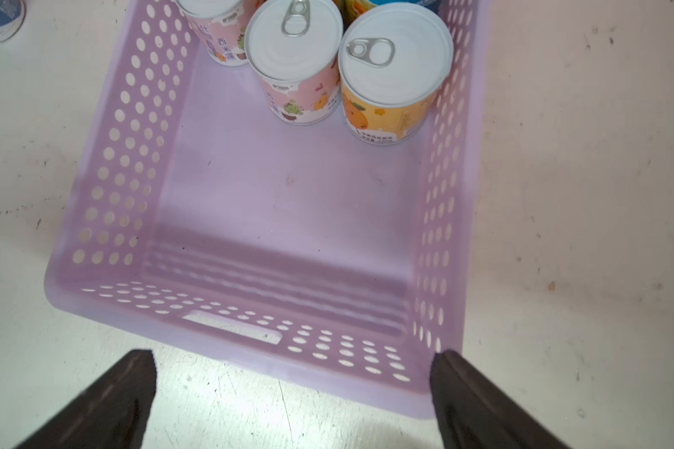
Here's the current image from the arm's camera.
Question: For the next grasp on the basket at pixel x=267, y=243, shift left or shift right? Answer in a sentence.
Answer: With respect to the fingers, the basket is located on the left.

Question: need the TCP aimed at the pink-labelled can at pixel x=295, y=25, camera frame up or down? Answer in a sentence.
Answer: In the camera picture, the vertical way to aim at the pink-labelled can at pixel x=295, y=25 is up.

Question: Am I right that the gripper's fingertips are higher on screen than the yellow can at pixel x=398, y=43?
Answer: No.

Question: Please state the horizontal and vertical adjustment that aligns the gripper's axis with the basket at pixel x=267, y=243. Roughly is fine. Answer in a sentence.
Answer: To line the gripper up with the basket at pixel x=267, y=243 in its own frame, it should move 3cm to the left and 5cm down.

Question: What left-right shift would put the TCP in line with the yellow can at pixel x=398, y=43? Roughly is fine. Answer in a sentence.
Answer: To line the gripper up with the yellow can at pixel x=398, y=43, it needs to move 7cm to the right.

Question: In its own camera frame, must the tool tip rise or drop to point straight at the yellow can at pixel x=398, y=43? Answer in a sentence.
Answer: To face the yellow can at pixel x=398, y=43 head-on, the arm should shift in its camera frame up.

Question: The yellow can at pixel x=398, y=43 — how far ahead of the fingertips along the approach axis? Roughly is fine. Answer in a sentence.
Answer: Ignoring sideways offset, the yellow can at pixel x=398, y=43 is ahead of the fingertips along the approach axis by 17cm.

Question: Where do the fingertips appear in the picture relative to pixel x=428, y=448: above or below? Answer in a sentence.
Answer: The fingertips appear above pixel x=428, y=448 in the picture.

